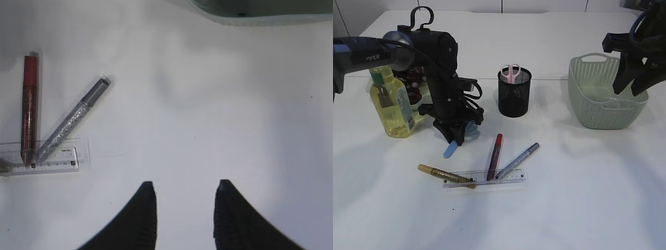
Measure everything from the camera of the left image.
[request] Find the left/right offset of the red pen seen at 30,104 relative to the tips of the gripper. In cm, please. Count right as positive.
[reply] -17.1
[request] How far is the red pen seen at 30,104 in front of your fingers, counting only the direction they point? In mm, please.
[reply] 214
